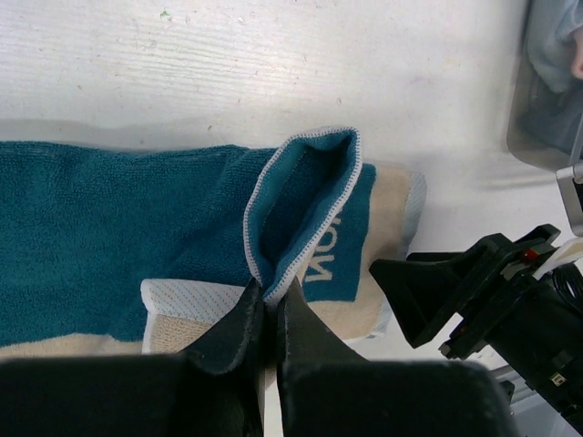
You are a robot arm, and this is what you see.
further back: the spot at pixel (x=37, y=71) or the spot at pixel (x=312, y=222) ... the spot at pixel (x=37, y=71)
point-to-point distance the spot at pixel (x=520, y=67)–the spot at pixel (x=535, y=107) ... 4.3 cm
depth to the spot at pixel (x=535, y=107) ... 34.7 cm
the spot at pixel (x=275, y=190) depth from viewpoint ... 14.7 cm
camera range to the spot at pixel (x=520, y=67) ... 33.4 cm
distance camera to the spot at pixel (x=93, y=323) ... 23.7 cm
